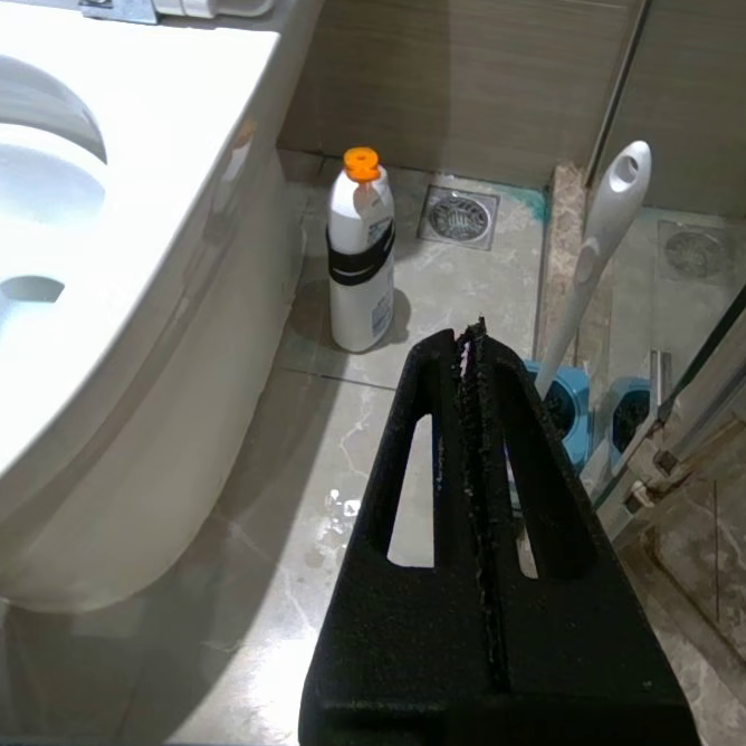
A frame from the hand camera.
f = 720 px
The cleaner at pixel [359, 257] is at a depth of 70.9 centimeters.
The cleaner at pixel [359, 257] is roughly 6.8 centimeters across.
